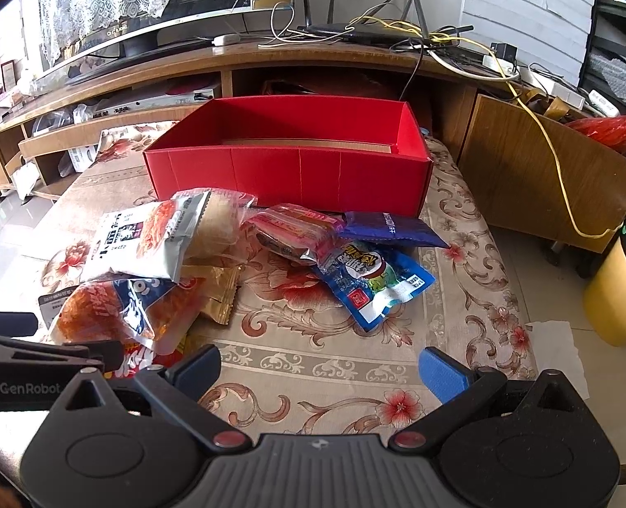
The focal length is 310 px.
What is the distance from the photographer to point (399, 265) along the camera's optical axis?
0.775ft

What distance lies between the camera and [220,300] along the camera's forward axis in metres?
0.217

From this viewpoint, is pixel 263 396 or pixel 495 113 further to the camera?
pixel 495 113

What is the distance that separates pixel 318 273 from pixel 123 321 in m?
0.146

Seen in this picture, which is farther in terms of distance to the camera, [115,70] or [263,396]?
[115,70]

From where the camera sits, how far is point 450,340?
205mm

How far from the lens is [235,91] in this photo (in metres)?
0.462

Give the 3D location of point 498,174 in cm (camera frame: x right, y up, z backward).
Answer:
(31.0, 14.0, -43.9)

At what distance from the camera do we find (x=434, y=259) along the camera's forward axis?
260 mm

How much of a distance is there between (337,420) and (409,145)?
293mm

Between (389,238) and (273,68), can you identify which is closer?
(389,238)

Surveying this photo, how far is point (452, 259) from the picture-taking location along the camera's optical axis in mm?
260

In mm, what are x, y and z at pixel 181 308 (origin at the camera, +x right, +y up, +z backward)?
(-84, -33, -181)

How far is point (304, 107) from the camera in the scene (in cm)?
39.8

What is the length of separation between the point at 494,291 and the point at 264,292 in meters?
0.197

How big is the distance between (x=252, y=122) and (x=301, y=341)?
34.4 cm

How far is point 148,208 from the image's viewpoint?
214 millimetres

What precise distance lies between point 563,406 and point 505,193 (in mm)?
502

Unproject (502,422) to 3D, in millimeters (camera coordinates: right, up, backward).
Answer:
(42, -37, -51)

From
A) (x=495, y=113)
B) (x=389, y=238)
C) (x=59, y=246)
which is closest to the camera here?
(x=389, y=238)

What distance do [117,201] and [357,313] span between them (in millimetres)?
319

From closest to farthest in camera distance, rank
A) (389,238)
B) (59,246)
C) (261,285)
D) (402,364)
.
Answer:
(402,364)
(389,238)
(261,285)
(59,246)

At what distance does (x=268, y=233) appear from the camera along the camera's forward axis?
231 mm
